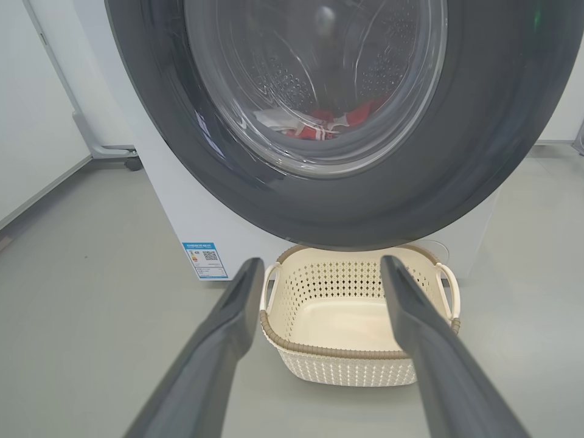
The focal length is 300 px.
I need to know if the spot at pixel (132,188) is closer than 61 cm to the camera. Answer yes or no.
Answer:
No.
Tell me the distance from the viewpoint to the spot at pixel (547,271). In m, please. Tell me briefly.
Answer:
The spot at pixel (547,271) is at a depth of 0.600 m.
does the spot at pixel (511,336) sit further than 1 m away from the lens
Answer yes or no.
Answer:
No.
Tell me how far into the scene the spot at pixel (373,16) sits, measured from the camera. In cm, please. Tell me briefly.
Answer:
The estimated depth of the spot at pixel (373,16) from the camera is 37.3 cm.
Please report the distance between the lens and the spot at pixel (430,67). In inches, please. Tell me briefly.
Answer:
Seen from the camera, the spot at pixel (430,67) lies at a depth of 14.4 in.
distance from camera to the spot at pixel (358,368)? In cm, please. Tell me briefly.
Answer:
The spot at pixel (358,368) sits 38.8 cm from the camera.
